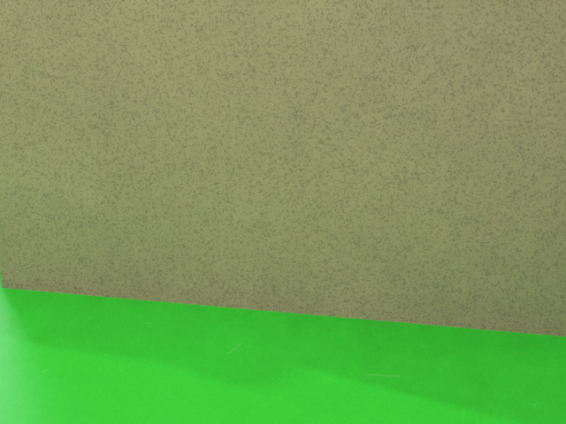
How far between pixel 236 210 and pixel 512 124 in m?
0.132

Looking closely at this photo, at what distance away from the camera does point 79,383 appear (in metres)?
0.440

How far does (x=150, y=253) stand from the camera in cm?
50.3

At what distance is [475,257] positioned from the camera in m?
0.481

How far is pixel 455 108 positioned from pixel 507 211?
54mm

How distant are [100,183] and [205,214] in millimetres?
52

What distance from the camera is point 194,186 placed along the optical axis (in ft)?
1.598

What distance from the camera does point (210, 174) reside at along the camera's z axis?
48.4 cm

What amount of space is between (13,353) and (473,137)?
22.5 cm

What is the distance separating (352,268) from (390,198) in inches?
1.57

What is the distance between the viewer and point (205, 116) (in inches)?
18.63

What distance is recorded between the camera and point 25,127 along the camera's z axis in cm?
48.8

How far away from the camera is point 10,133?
490 millimetres

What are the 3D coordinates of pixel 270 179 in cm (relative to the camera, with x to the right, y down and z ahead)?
(-0.6, -1.5, 48.1)

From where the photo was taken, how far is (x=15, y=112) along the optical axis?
1.592ft

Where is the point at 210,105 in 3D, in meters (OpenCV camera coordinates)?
(-0.033, -0.048, 0.471)

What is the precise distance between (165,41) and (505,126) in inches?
6.09

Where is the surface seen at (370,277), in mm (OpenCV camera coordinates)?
(41, 31, 492)
